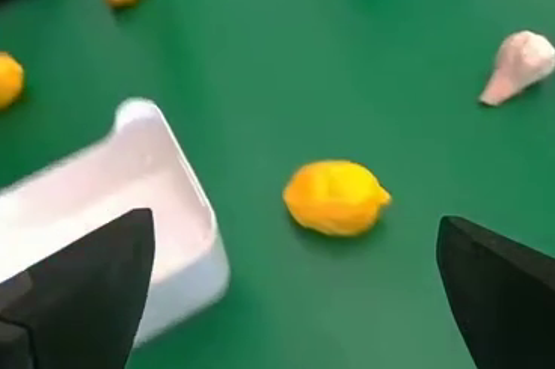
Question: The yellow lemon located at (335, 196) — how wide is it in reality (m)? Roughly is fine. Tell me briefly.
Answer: The yellow lemon located at (335, 196) is roughly 0.06 m across.

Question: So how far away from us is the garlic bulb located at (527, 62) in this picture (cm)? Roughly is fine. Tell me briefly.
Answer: The garlic bulb located at (527, 62) lies at roughly 37 cm from the camera.

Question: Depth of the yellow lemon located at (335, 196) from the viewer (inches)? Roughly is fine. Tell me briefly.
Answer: The camera is separated from the yellow lemon located at (335, 196) by 13 in.

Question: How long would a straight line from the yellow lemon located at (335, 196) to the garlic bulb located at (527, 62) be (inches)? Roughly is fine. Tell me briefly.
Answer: Straight-line distance, the yellow lemon located at (335, 196) to the garlic bulb located at (527, 62): 7 in.

